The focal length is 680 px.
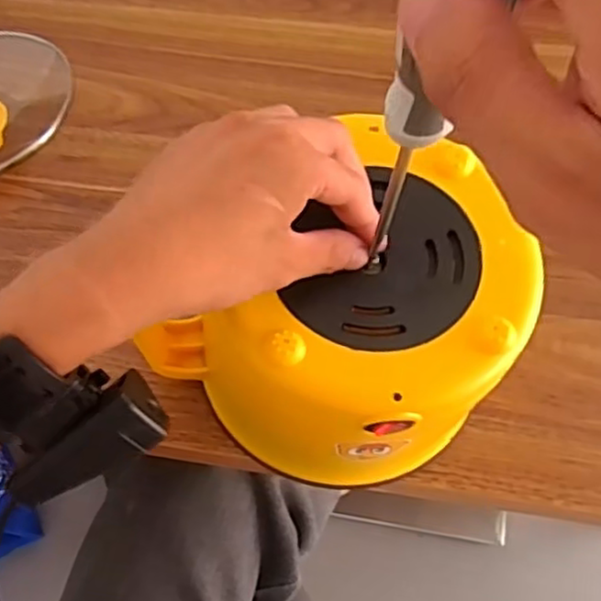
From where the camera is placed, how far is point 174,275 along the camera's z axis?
0.815ft

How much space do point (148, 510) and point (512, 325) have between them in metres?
0.282

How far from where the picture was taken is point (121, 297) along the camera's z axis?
0.237 m

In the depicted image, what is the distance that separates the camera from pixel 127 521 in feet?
1.514

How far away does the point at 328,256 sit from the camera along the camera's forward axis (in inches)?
12.02

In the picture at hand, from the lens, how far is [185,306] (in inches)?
10.09

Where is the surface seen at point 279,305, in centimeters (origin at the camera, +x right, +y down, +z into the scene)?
(-1.2, 0.3, 31.4)

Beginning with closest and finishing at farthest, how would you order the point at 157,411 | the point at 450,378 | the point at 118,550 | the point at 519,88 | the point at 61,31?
the point at 519,88 < the point at 157,411 < the point at 450,378 < the point at 118,550 < the point at 61,31

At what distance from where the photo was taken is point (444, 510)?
1.125m

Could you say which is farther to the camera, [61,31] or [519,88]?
[61,31]

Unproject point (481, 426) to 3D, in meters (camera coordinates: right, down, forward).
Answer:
(0.104, 0.078, 0.426)

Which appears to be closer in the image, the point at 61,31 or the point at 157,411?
the point at 157,411

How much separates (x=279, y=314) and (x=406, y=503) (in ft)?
2.941

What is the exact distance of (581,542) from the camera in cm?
109.0

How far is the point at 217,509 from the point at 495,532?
0.771 m

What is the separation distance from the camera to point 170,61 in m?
0.533

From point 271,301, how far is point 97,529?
0.882ft

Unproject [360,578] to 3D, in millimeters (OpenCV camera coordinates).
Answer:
(92, 465, 1114)

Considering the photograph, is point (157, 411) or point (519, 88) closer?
point (519, 88)

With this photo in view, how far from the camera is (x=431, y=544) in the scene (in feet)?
3.690

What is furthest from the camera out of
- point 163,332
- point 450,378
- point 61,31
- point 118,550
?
point 61,31

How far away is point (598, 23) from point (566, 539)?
1083 millimetres
